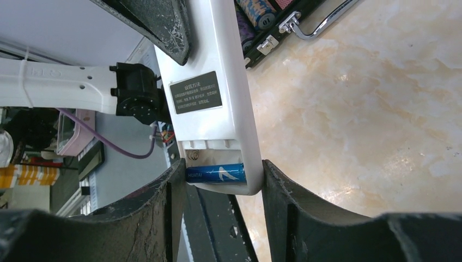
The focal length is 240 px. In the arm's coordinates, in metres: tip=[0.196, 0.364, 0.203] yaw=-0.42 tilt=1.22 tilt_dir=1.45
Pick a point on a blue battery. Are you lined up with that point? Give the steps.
Blue battery: pixel (223, 173)
Going straight down, the gripper lands at: (224, 165)
Offset right in the image ≈ 0.010 m
Offset up in the image ≈ -0.006 m
Image right, in the arm's axes = (cos(yaw), sin(yaw)) = (cos(-0.42), sin(-0.42)) = (0.913, -0.408)
Image up, in the arm's axes = (-sin(yaw), cos(yaw)) = (0.408, 0.913)
Move = offset right × image right + offset up × image up = 0.010 × (0.913, -0.408) + (-0.006) × (0.408, 0.913) = (0.007, -0.010) m
Goal = tip + move = (0.196, 0.364) + (0.007, -0.010) = (0.203, 0.354) m
Distance to move = √(0.007² + (-0.010)²) = 0.012 m
Lined up (within 0.02 m)? 0.012 < 0.02, so yes
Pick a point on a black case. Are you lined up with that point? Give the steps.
Black case: pixel (257, 55)
Going straight down, the gripper lands at: (224, 165)
Offset right in the image ≈ -0.076 m, ignoring height (the point only appears right of the landing spot because of the viewpoint)
Offset up in the image ≈ 0.188 m
Image right, in the arm's axes = (cos(yaw), sin(yaw)) = (cos(-0.42), sin(-0.42)) = (0.913, -0.408)
Image up, in the arm's axes = (-sin(yaw), cos(yaw)) = (0.408, 0.913)
Move = offset right × image right + offset up × image up = -0.076 × (0.913, -0.408) + 0.188 × (0.408, 0.913) = (0.007, 0.203) m
Goal = tip + move = (0.196, 0.364) + (0.007, 0.203) = (0.203, 0.567) m
Distance to move = √(0.007² + 0.203²) = 0.203 m
Lined up (within 0.02 m)? 0.203 ≥ 0.02, so no
